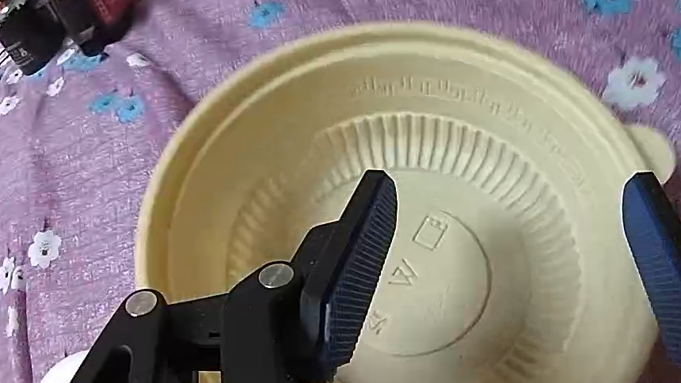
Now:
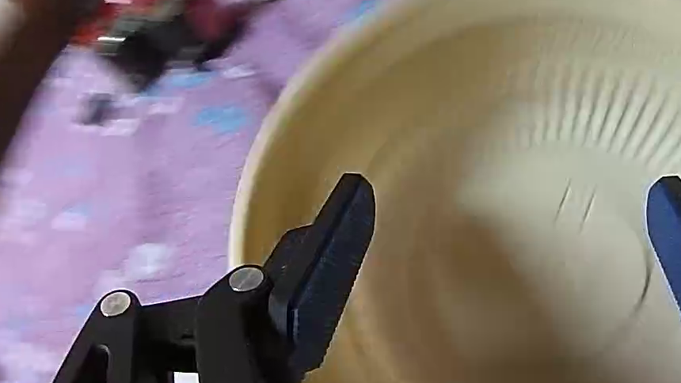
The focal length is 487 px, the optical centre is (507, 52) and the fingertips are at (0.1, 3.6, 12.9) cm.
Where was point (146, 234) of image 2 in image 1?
[38, 221]
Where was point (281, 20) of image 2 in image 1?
[179, 11]
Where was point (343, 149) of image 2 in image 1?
[247, 156]
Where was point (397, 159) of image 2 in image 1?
[290, 170]
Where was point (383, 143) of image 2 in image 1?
[281, 154]
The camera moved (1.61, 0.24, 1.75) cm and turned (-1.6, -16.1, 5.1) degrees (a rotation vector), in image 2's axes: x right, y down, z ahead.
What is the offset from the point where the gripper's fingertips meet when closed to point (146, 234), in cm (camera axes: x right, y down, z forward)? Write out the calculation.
Match in image 1: (38, 221)
Lens distortion: too large to triangulate
Depth ≈ 21.1 cm
Right of the camera ≈ -21.1 cm
Down from the camera ≈ 10.6 cm
From the fingertips = (right, down, depth) - fingertips = (-21.1, 10.6, 21.1) - (0.1, 3.6, 12.9) = (-21.2, 7.0, 8.2) cm
Between the fingers? no
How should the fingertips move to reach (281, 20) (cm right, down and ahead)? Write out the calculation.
Match in image 1: (179, 11)
Lens distortion: too large to triangulate
Depth ≈ 31.3 cm
Right of the camera ≈ -15.8 cm
Down from the camera ≈ -2.3 cm
From the fingertips = (right, down, depth) - fingertips = (-15.8, -2.3, 31.3) - (0.1, 3.6, 12.9) = (-15.9, -5.9, 18.4) cm
Between the fingers? no
